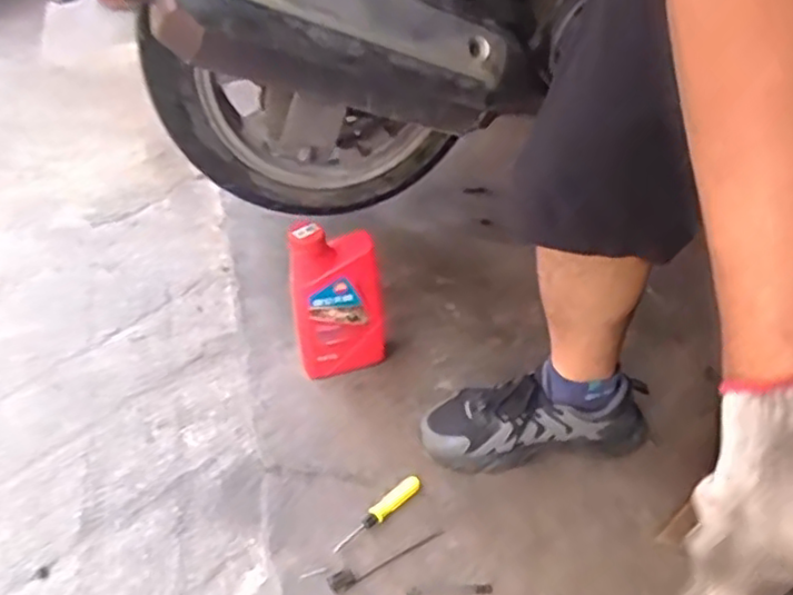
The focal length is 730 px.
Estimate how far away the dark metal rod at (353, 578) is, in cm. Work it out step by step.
Edges: (329, 588), (441, 529)
True size across the view ≈ 14.4 cm
Size in the image = √((441 - 329)² + (588 - 529)²) = 127 px
Distance from the camera = focal length × true size / size in the image = 730 × 14.4 / 127 = 82.8 cm
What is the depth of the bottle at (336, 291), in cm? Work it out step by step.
Edges: (313, 222), (333, 376)
True size across the view ≈ 20.2 cm
Size in the image = √((333 - 313)² + (376 - 222)²) = 155 px
Distance from the camera = focal length × true size / size in the image = 730 × 20.2 / 155 = 95.1 cm
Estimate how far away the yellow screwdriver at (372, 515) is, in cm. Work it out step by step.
Edges: (332, 552), (420, 479)
True size across the view ≈ 13.5 cm
Size in the image = √((420 - 332)² + (552 - 479)²) = 114 px
Distance from the camera = focal length × true size / size in the image = 730 × 13.5 / 114 = 86.4 cm
